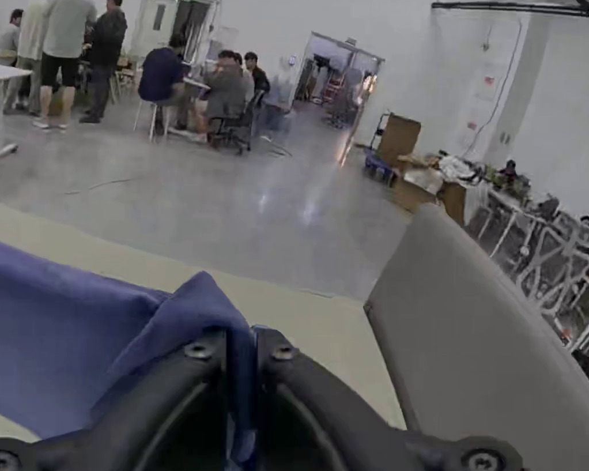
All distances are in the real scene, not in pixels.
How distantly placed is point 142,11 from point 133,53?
903 millimetres

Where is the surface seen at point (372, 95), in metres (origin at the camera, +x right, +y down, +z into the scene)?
(1.817, -3.033, 6.787)

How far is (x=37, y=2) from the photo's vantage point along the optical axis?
6.866ft

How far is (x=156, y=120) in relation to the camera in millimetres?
3762

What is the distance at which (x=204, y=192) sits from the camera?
2914 millimetres

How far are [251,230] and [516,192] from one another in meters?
4.84

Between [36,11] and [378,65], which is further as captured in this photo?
[378,65]

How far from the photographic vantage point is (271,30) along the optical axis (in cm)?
572.2

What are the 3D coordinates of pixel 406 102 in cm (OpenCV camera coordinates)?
(269.8, -296.3, 697.9)

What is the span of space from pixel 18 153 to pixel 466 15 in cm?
892.3

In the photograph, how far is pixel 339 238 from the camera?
3.11m

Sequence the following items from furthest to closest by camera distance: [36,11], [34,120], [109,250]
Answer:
[34,120] → [36,11] → [109,250]

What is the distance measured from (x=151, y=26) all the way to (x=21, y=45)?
3.62 meters

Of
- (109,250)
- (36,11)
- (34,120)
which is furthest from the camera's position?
(34,120)

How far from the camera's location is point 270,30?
5705 millimetres

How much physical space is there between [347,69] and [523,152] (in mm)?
4425

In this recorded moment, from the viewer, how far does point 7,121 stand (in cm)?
253.7

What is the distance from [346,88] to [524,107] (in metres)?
4.28

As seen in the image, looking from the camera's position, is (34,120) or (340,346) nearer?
(340,346)

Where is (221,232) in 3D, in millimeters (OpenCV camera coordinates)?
(-553, -22, 2457)

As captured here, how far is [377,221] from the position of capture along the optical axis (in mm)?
3808

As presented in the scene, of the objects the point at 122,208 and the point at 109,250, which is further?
the point at 122,208

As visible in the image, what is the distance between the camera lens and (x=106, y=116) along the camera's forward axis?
368.1cm
